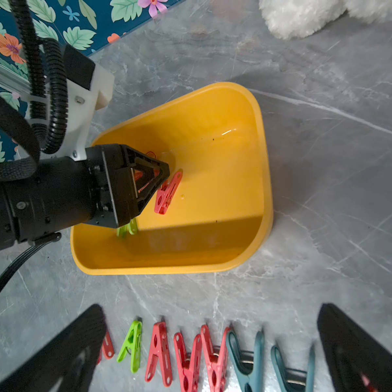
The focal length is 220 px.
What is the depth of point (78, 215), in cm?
15.3
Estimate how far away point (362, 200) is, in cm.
19.5
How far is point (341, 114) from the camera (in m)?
0.219
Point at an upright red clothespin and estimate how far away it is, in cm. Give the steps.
Location: (167, 191)
Opposite edges: (156, 213), (174, 175)
Size in the image = √((174 - 156)² + (213 - 175)²) = 42 px
True size ≈ 4.8 cm
Distance from the camera = focal length × true size / size in the image = 220 × 4.8 / 42 = 25.1 cm
